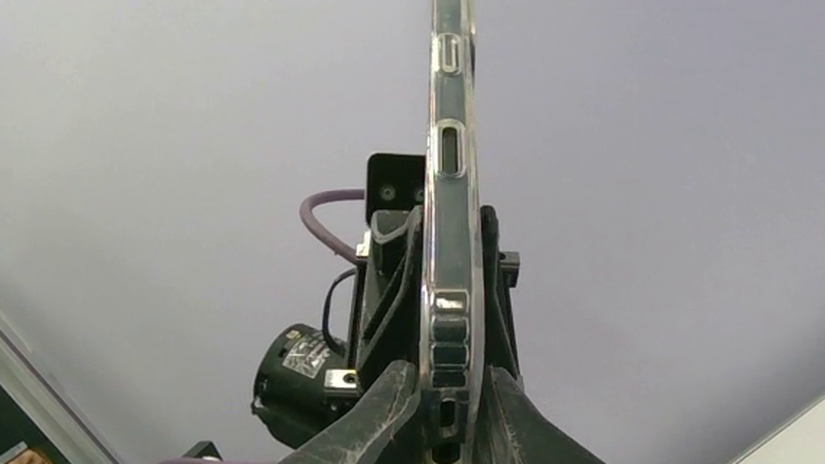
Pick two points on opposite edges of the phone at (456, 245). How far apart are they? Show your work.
Actual span ≈ 1.0 cm
Edge pixels: (424, 245), (480, 245)
Apparent span = 480 − 424 = 56 px
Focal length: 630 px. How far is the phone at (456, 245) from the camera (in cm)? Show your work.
Distance from the camera = focal length × actual span ÷ apparent span = 630 × 1.0 ÷ 56 = 11.2 cm
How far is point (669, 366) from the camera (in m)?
0.752
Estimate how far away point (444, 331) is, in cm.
11.0
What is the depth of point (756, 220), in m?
0.738
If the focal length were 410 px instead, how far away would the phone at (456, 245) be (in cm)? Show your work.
Distance from the camera = focal length × actual span ÷ apparent span = 410 × 1.0 ÷ 56 = 7.3 cm
